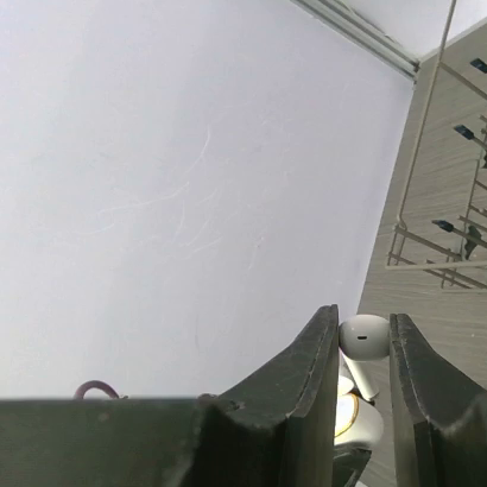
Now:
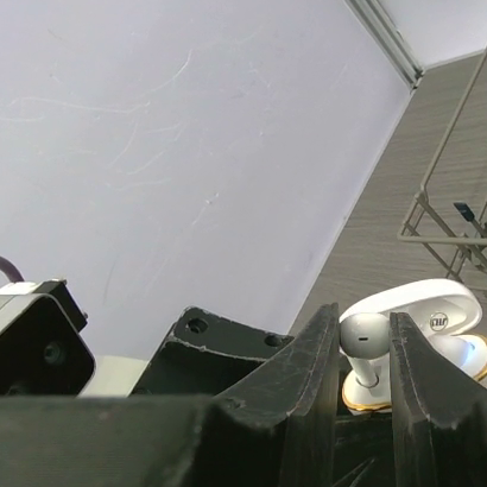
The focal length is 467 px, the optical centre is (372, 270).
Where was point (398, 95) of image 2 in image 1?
[404, 93]
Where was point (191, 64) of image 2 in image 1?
[212, 137]
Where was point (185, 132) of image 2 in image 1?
[223, 195]
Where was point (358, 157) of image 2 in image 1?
[378, 163]
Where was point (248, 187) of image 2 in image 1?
[287, 222]
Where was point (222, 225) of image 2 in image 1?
[273, 261]
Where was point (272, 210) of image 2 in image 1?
[313, 236]
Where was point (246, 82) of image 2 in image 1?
[261, 135]
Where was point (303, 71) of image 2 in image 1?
[308, 106]
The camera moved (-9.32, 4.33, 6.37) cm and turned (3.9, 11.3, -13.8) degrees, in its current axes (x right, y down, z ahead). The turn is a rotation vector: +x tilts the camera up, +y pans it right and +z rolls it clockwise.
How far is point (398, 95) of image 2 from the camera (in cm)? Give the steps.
Match in image 1: (404, 93)
Lens distortion: small
Without the rotation = (404, 93) rotated by (-3.9, -11.3, 13.8) degrees = (349, 130)
Disparity in x = 349 - 398 = -49 px
Pixels from centre = 349 - 372 = -23 px
Depth = (focal length · move right - pixels from centre · move ahead) / disparity = (467 · (-9.32) - (-23) · 6.37) / (-49) = (-4352.44 - (-146.51)) / (-49) = -4205.93 / (-49) = 85.8 cm
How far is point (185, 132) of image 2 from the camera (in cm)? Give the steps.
Match in image 1: (223, 195)
Lens distortion: small
Without the rotation = (223, 195) rotated by (-3.9, -11.3, 13.8) degrees = (138, 175)
Disparity in x = 138 - 185 = -47 px
Pixels from centre = 138 - 372 = -234 px
Depth = (focal length · move right - pixels from centre · move ahead) / disparity = (467 · (-9.32) - (-234) · 6.37) / (-47) = (-4352.44 - (-1490.58)) / (-47) = -2861.86 / (-47) = 60.9 cm
